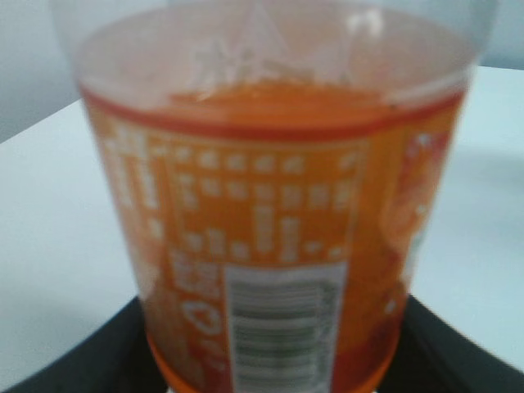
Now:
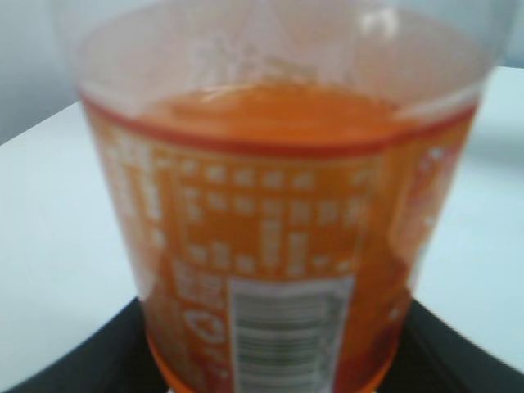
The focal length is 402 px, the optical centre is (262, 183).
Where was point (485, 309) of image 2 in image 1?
[479, 301]
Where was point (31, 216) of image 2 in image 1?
[33, 214]
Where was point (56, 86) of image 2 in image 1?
[55, 84]
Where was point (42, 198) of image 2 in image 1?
[44, 196]
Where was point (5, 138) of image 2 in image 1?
[6, 137]
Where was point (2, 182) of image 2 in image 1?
[4, 181]
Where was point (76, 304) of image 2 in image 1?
[79, 299]
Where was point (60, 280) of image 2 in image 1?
[64, 276]
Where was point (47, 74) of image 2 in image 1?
[46, 72]
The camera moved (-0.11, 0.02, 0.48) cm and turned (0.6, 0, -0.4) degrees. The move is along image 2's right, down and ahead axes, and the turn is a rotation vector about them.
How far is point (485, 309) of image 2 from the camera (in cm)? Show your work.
In image 1: (479, 301)
Lens distortion: small
Corrected for the turn = (479, 301) rotated by (-0.6, 0, 0.4) degrees = (479, 307)
Parallax in x = 479 − 485 = -6 px, too small to triangulate
Depth ≈ 21.6 cm
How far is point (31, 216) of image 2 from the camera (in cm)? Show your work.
In image 1: (33, 214)
Lens distortion: small
Corrected for the turn = (33, 214) rotated by (-0.6, 0, 0.4) degrees = (33, 217)
Parallax in x = 33 − 31 = 2 px, too small to triangulate
Depth ≈ 29.1 cm
